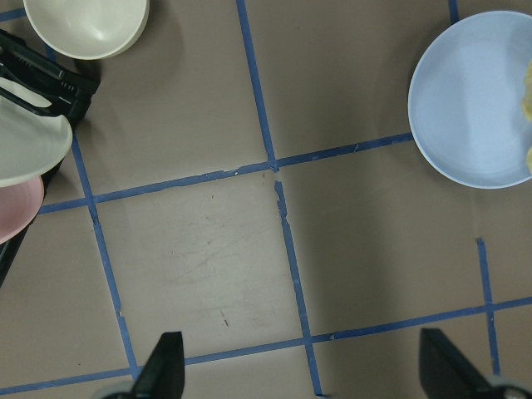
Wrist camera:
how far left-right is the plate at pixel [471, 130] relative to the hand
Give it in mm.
The left/right gap between the gripper fingers and the plate at pixel [471, 130] measures 232 mm to the right.
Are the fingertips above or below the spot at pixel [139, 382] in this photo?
The fingertips appear above the spot at pixel [139, 382] in the photo.
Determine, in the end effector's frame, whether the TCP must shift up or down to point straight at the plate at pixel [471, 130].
To aim directly at the plate at pixel [471, 130], the end effector must shift, in its own frame, up.
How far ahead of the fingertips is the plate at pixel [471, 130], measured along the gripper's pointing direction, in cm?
The along-axis distance from the fingertips to the plate at pixel [471, 130] works out to 32.4 cm.
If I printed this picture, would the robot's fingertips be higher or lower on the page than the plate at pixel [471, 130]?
The robot's fingertips are lower in the picture.
